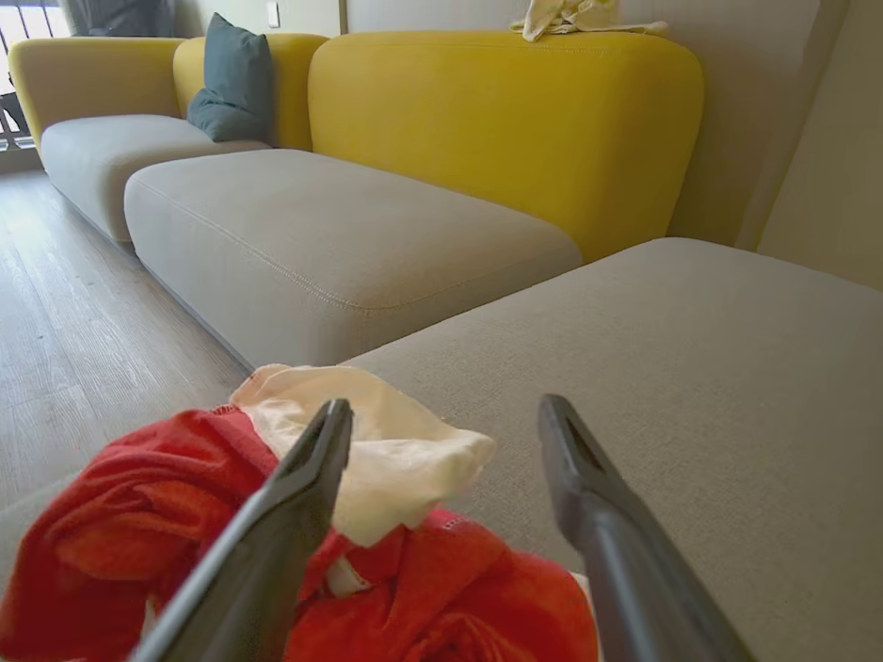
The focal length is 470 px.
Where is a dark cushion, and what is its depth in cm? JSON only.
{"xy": [230, 111], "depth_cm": 146.3}
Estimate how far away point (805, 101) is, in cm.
85.1
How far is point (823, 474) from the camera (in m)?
0.33
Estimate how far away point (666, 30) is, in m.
0.91
